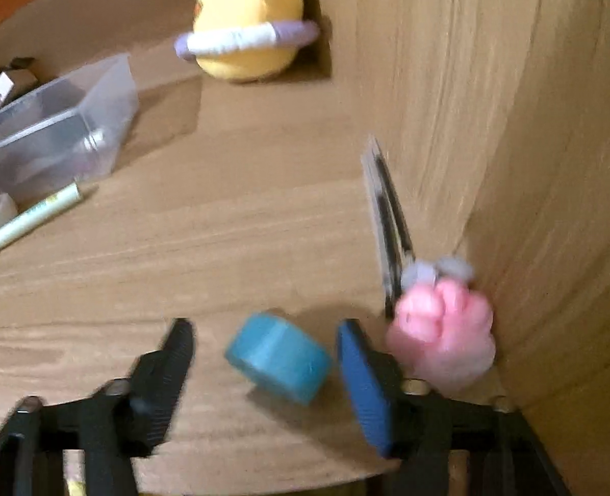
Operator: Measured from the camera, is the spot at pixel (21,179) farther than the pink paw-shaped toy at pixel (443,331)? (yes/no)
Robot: Yes
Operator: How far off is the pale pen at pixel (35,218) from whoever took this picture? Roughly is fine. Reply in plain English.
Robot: The pale pen at pixel (35,218) lies at roughly 19 centimeters from the camera.
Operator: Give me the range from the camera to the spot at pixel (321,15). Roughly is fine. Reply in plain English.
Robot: As far as I can tell, the spot at pixel (321,15) is 27 centimeters from the camera.
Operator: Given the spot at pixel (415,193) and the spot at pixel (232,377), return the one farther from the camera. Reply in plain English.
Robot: Comparing the spot at pixel (232,377) and the spot at pixel (415,193), the more distant object is the spot at pixel (415,193).
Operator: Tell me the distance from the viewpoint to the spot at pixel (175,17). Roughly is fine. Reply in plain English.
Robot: From the lens, the spot at pixel (175,17) is about 33 centimeters away.
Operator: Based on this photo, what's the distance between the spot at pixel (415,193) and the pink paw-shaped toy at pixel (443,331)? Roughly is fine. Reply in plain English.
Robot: distance from the spot at pixel (415,193) to the pink paw-shaped toy at pixel (443,331) is roughly 10 centimeters
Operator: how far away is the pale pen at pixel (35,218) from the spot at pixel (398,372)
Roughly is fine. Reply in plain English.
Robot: The spot at pixel (398,372) and the pale pen at pixel (35,218) are 28 centimeters apart.
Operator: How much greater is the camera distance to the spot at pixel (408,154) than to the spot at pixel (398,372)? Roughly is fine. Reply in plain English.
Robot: The distance from the camera to the spot at pixel (408,154) minus the distance to the spot at pixel (398,372) comes out to 11 centimeters.
